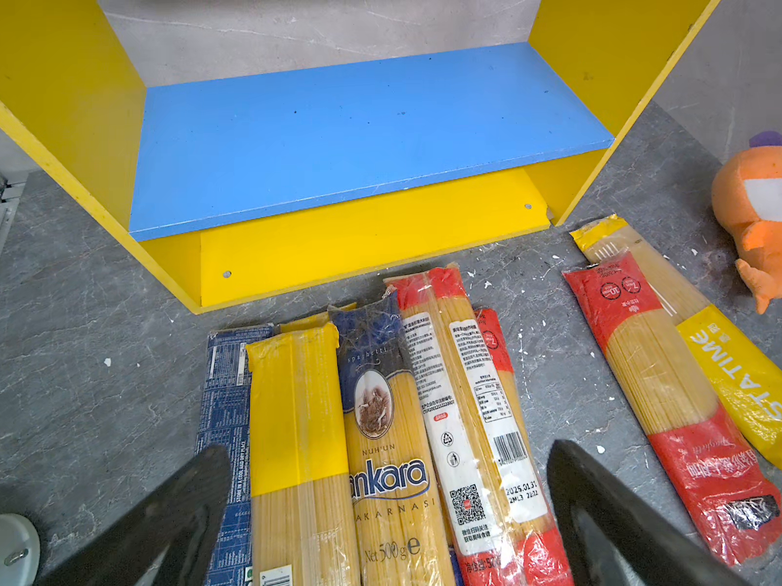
Which way must the dark blue box at pixel (226, 406) move to reach the navy-topped bag at pixel (388, 457), left or right?
a: left
b: right

b

Is the yellow-ended bag at pixel (296, 415) to the left of the fingers?
a: Yes
b: No

a

Is it true that advancing the gripper 300 millimeters would make its fingertips overshoot the navy-topped bag at pixel (388, 457)?
a: No
b: Yes

b

If the gripper travels 100 millimeters the way it's pointing, do its fingertips stop short of the point level with the dark blue box at pixel (226, 406)?
a: No
b: Yes

b

